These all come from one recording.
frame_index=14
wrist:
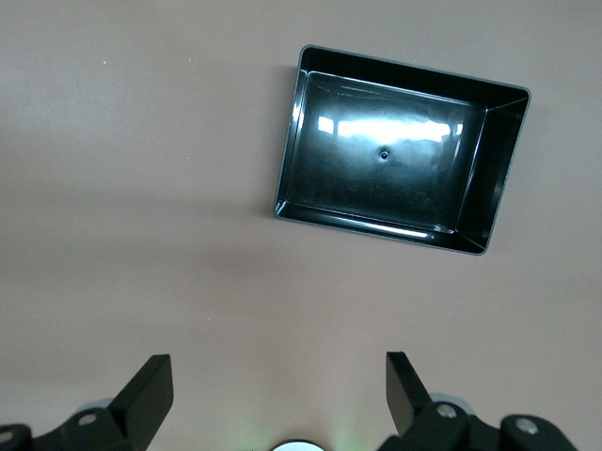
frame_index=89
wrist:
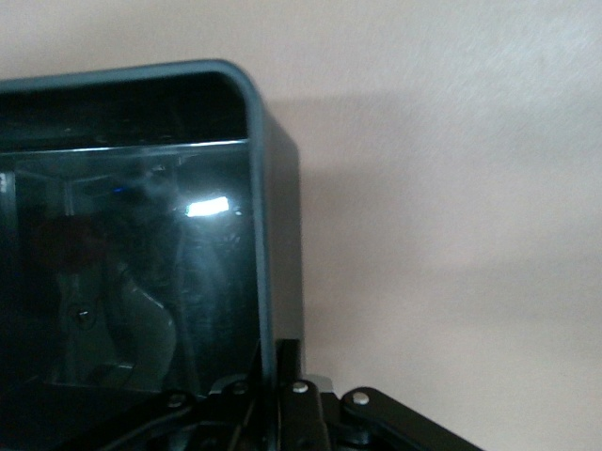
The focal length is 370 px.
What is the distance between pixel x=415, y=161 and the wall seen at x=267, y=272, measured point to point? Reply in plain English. Around 12.2 centimeters.
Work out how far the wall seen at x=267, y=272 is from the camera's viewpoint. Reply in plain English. I'd say 11.0 centimeters.
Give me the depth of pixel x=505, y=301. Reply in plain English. 20.5 centimeters or so.
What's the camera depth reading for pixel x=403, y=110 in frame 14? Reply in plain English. Looks like 59.3 centimeters.
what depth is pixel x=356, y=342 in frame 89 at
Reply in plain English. Depth: 22.8 centimeters.
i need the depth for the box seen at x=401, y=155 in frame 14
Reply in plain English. Its depth is about 60.6 centimeters.
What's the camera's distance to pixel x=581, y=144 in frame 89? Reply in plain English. Approximately 18.0 centimeters.
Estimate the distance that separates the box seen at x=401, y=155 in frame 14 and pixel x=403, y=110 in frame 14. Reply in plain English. roughly 7.3 centimeters
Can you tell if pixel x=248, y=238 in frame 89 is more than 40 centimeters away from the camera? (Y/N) N
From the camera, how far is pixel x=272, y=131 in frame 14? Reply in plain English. That's 60.3 centimeters.
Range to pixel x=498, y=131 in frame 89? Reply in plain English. Roughly 18.5 centimeters.
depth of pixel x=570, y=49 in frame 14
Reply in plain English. Around 56.9 centimeters.
